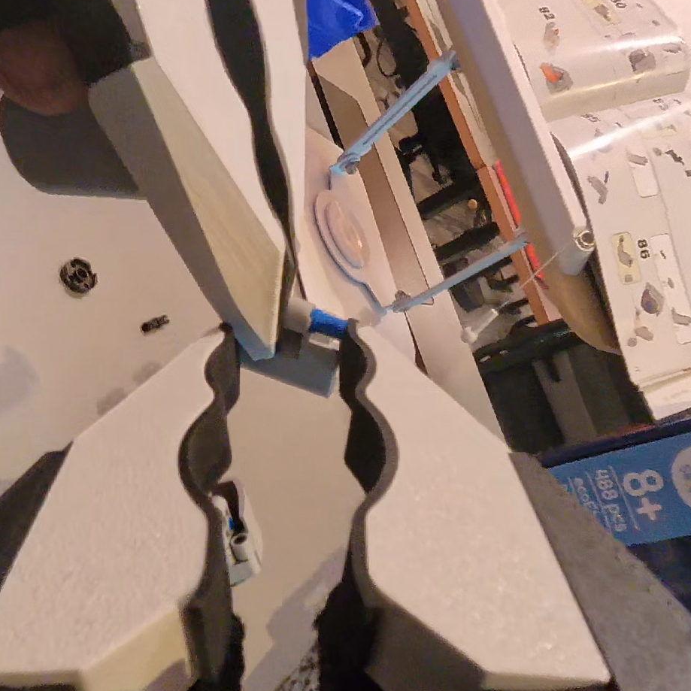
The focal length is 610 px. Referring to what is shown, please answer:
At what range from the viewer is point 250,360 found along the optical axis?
0.14 metres

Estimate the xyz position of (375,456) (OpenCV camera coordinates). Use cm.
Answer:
(0.4, 1.9, 10.0)

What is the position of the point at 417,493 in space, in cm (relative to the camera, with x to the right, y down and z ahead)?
(1.0, 2.1, 8.6)

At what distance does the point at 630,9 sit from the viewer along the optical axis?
0.46 meters

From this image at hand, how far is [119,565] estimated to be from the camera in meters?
0.07

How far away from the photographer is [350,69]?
0.75 meters

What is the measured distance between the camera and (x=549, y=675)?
6.3 cm

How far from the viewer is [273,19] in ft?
0.44

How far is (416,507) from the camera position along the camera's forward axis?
8.3 centimetres

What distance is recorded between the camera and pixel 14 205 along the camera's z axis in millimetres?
256

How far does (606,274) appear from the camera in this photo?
39.3cm
